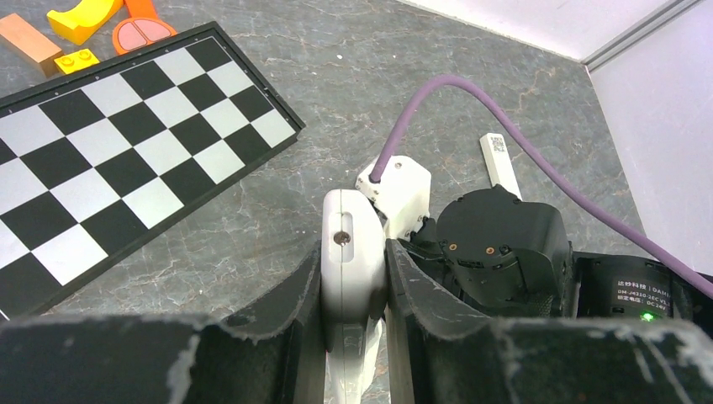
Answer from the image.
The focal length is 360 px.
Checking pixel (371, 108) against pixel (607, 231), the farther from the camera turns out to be pixel (607, 231).
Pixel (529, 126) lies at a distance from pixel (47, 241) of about 69 cm.
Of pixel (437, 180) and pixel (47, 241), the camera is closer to pixel (47, 241).
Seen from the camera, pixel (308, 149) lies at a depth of 45 cm.
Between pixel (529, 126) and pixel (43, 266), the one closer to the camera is pixel (43, 266).
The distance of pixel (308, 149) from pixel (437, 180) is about 19 cm.
